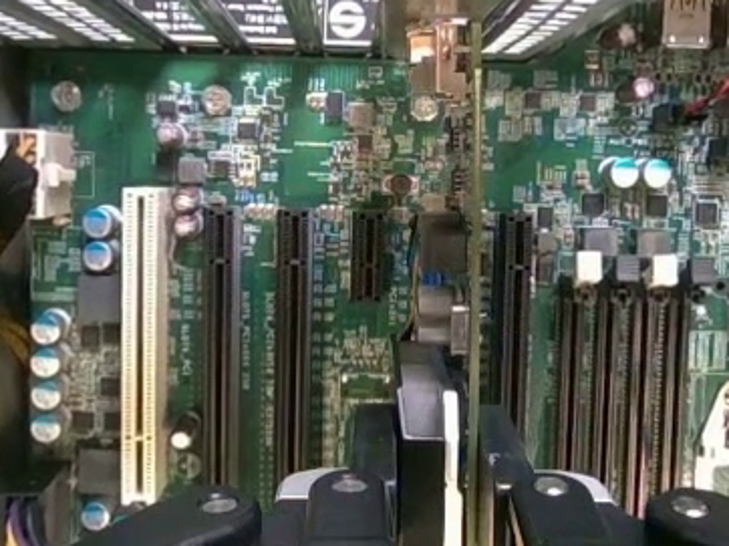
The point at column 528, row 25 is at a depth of one hundred sixty-nine millimetres.
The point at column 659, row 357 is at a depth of two hundred twenty-nine millimetres.
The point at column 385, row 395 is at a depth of two hundred thirty-one millimetres.
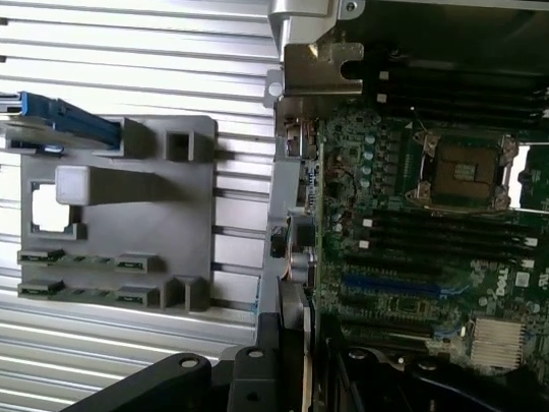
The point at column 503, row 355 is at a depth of three hundred seventy-five millimetres.
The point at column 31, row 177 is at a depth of four hundred thirty-seven millimetres.
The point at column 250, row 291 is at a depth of four hundred twenty-four millimetres.
